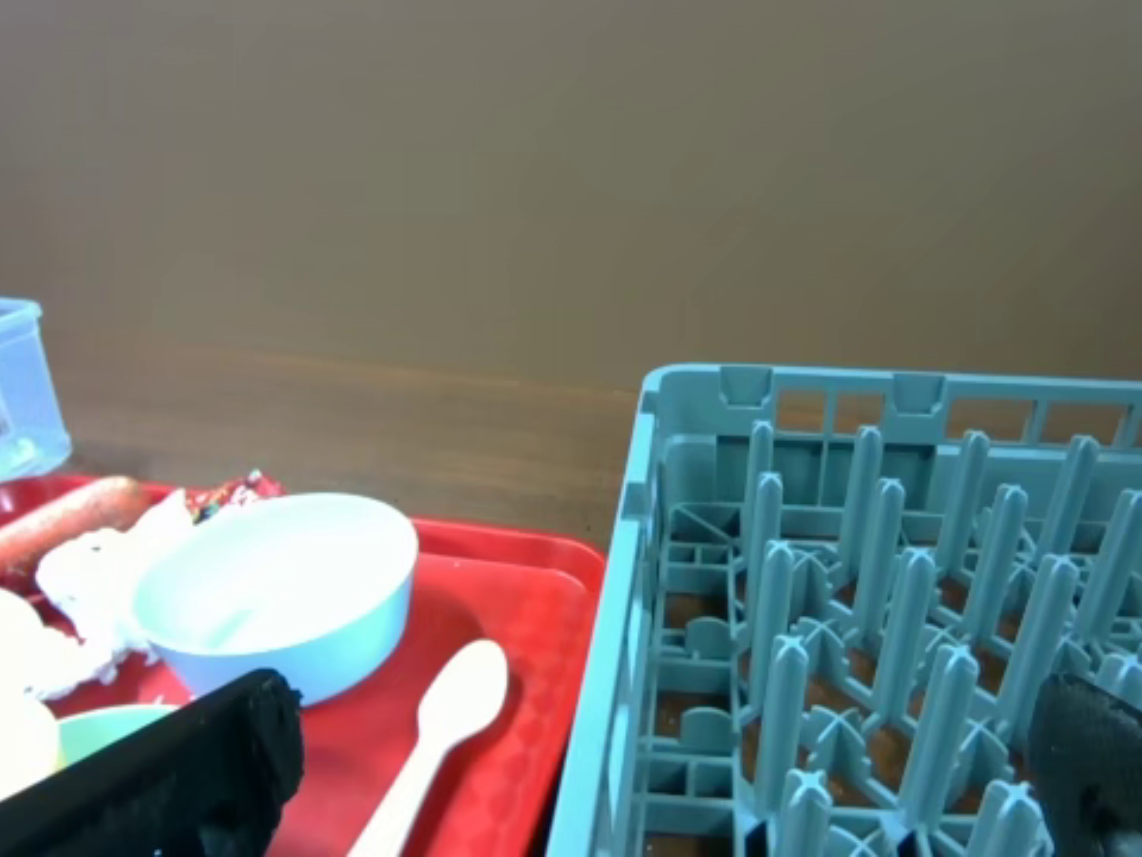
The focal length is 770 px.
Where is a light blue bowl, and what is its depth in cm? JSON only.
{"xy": [277, 593], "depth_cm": 38.4}
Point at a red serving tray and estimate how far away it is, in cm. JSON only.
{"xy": [510, 582], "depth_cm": 41.1}
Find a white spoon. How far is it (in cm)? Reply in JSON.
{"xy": [462, 701], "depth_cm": 32.2}
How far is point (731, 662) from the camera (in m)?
0.339
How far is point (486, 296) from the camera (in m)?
0.643
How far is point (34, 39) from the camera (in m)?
0.626
